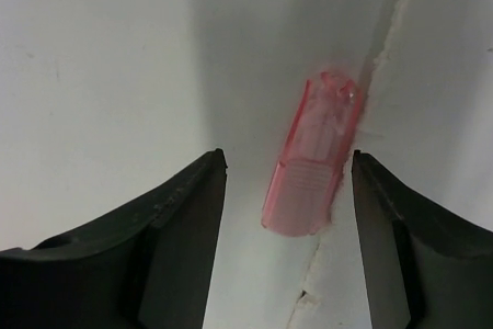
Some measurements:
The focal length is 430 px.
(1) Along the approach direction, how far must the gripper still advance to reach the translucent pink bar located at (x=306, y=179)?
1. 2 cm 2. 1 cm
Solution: 2
